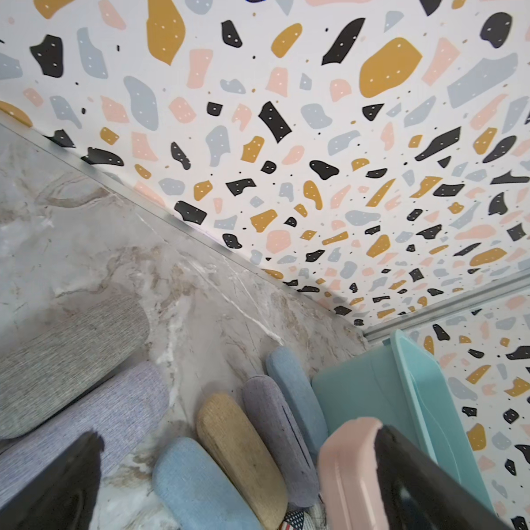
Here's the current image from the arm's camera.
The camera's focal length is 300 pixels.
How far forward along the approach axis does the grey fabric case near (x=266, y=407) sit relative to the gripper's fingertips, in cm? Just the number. 20.5
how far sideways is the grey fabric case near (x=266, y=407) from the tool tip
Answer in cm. right: 3.8
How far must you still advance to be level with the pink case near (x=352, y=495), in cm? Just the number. 4.0
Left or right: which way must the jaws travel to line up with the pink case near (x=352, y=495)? right
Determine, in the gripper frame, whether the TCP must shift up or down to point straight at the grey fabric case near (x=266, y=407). down
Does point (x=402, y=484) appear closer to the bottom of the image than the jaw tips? yes
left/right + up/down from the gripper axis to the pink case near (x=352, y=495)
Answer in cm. right: 6.9, down: 10.1
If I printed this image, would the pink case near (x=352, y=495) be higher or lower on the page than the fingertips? lower
